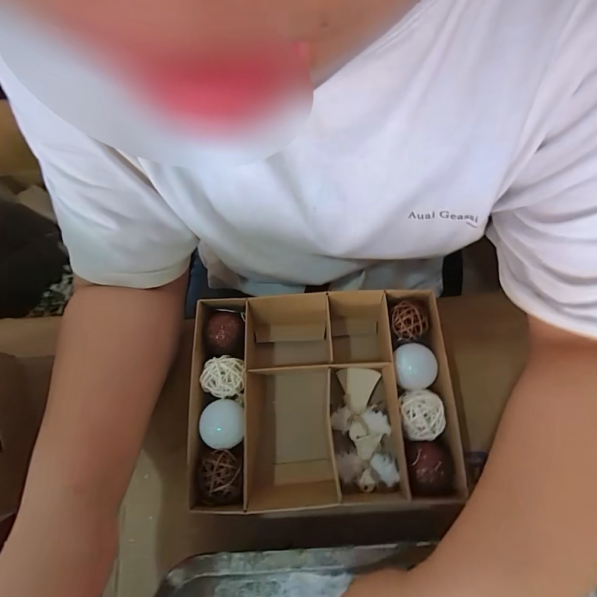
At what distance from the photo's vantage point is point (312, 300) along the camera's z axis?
1.040 feet

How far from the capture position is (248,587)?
0.274 metres

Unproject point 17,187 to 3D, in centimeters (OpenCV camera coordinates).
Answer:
(-46.6, -18.4, 58.8)

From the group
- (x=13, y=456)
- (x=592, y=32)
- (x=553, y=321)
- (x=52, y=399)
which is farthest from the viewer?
(x=13, y=456)

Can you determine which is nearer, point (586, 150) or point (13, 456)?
point (586, 150)

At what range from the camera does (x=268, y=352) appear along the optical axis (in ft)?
1.079

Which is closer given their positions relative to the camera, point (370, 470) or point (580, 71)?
point (580, 71)

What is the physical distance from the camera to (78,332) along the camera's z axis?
279 mm

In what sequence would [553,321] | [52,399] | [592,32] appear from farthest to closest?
[52,399]
[553,321]
[592,32]

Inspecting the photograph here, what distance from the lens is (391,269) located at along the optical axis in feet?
1.352

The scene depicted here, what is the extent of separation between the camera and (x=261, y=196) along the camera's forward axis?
259 mm

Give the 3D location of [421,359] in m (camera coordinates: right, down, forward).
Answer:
(0.105, 0.052, 0.301)

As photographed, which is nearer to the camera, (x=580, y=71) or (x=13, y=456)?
(x=580, y=71)

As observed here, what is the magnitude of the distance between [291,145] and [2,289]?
2.525ft

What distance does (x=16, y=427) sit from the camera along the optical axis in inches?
11.18

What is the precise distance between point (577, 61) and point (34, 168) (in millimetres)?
719

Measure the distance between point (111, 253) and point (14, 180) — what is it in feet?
1.537

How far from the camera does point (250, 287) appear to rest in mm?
427

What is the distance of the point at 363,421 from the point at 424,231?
0.164 m

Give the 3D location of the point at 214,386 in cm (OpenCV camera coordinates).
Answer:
(-6.9, 7.2, 29.0)

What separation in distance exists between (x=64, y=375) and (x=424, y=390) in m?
0.277

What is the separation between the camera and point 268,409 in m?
0.315

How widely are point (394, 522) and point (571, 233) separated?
26.4 cm
